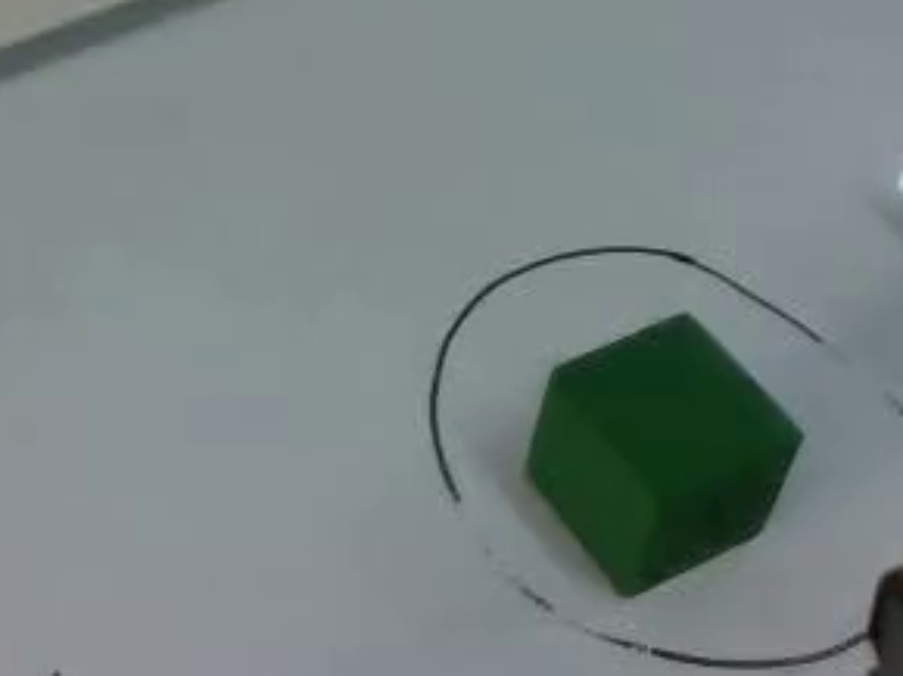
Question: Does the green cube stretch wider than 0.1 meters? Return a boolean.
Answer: False

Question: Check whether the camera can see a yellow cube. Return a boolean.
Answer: False

